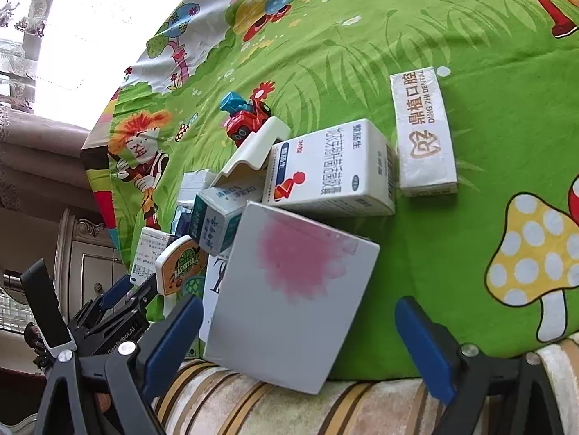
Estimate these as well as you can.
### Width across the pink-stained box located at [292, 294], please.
6.4 centimeters

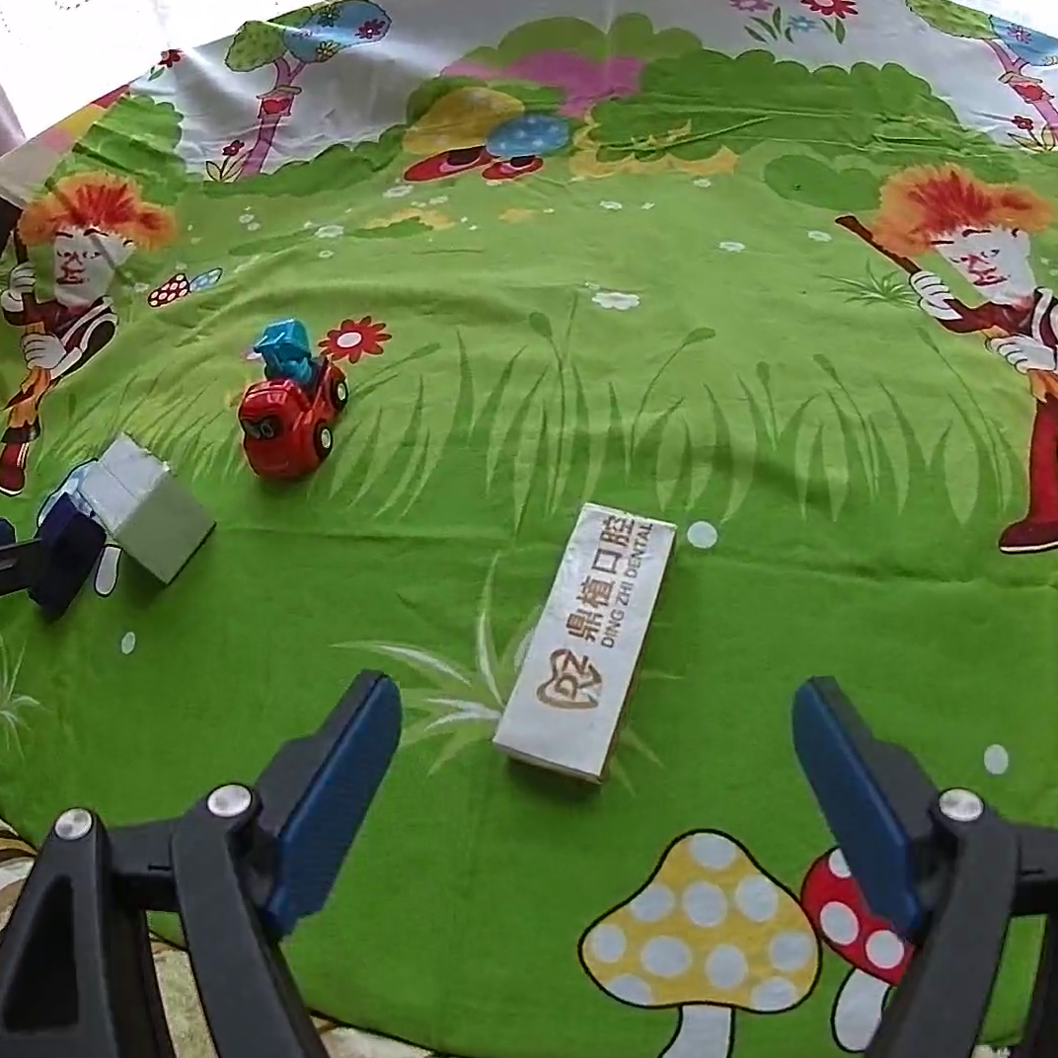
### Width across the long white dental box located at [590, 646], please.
3.0 centimeters

